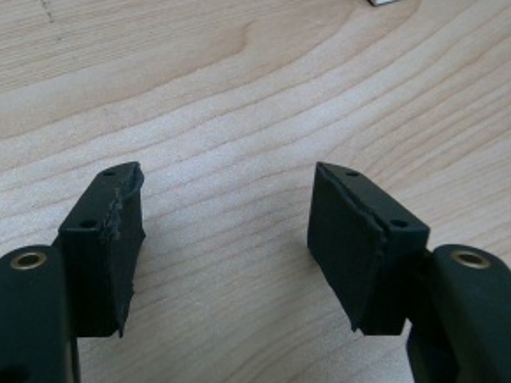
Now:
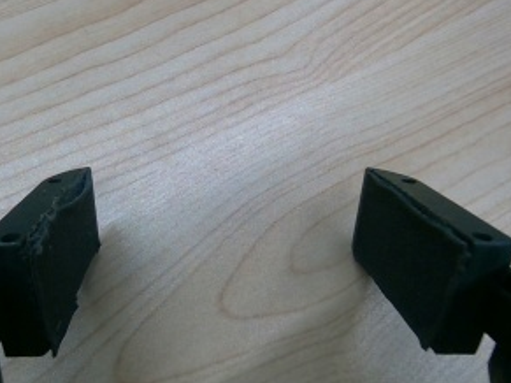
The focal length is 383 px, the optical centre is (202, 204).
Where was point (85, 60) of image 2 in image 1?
[100, 146]
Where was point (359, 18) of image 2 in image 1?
[402, 125]
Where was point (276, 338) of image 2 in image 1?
out of view
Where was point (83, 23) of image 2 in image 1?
[103, 101]
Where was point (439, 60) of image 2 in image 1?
[488, 186]
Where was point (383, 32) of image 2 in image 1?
[428, 145]
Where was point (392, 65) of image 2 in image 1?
[436, 187]
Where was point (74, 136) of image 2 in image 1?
hidden
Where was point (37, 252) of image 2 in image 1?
on the gripper
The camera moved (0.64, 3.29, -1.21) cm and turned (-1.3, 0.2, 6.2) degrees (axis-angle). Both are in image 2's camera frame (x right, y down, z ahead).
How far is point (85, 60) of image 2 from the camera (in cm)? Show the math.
Match in image 1: (100, 146)
Lens distortion: small
With the camera's turn undone = (100, 146) rotated by (1.3, -0.2, -6.2) degrees = (92, 149)
Parallax in y = 149 - 60 = 89 px
Pixels from centre = 149 - 204 = -55 px
Depth = (focal length * move down - pixels from centre * move ahead) / parallax = (383 * 3.29 - (-55) * (-1.21)) / 89 = (1260.07 - 66.55) / 89 = 1193.52 / 89 = 13.4 cm
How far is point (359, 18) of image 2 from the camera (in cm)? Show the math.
Match in image 1: (402, 125)
Lens distortion: small
With the camera's turn undone = (402, 125) rotated by (1.3, -0.2, -6.2) degrees = (391, 95)
Parallax in y = 95 - 18 = 77 px
Pixels from centre = 95 - 204 = -109 px
Depth = (focal length * move down - pixels from centre * move ahead) / parallax = (383 * 3.29 - (-109) * (-1.21)) / 77 = (1260.07 - 131.89) / 77 = 1128.18 / 77 = 14.7 cm
